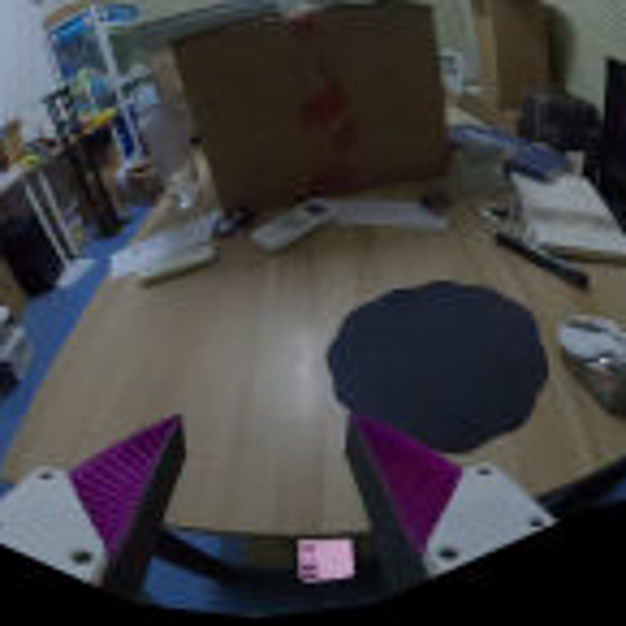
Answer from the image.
**Question:** How far from the camera would you say pixel (373, 45) is? Use centimetres. Digits only.
**Answer:** 45.2

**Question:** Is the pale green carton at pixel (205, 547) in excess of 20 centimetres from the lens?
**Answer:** Not in the image

**Question:** Can you see the wooden table?
**Answer:** Yes

**Question:** Find a large cardboard box and give the pixel.
**Answer:** (308, 101)

**Question:** Taking pixel (118, 502) as the reference, how far behind it is pixel (6, 442) in depth? Use centimetres. Digits only.
**Answer:** 97.7

